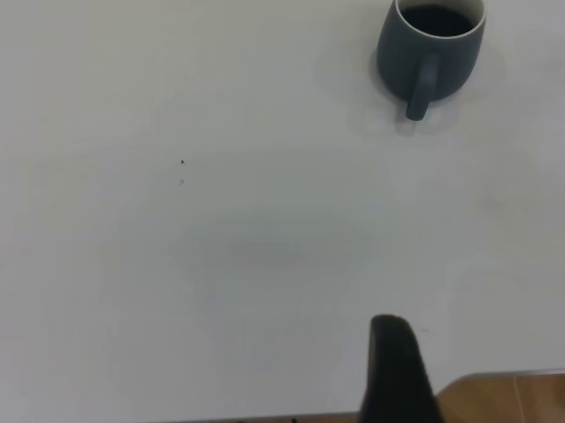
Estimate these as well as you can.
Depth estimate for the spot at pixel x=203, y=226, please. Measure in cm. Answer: 52.3 cm
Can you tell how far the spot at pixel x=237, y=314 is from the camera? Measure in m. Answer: 0.487 m
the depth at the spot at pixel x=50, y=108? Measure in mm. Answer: 585 mm
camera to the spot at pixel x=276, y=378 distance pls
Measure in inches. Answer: 18.2 in
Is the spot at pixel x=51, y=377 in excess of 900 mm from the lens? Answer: no
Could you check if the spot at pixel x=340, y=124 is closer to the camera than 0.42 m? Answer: no
